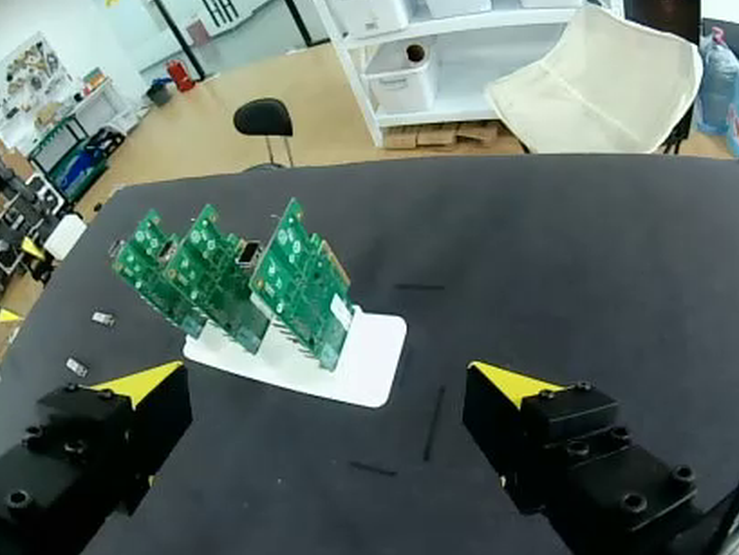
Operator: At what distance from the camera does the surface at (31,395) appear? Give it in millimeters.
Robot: 411 mm.
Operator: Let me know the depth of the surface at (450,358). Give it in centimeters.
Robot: 28.5 cm.
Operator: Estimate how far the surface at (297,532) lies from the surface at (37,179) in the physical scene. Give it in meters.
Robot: 3.240 m.
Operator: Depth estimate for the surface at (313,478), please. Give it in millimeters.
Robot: 260 mm.
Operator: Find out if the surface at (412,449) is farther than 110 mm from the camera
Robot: Yes.
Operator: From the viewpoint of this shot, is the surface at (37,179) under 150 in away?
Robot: Yes.
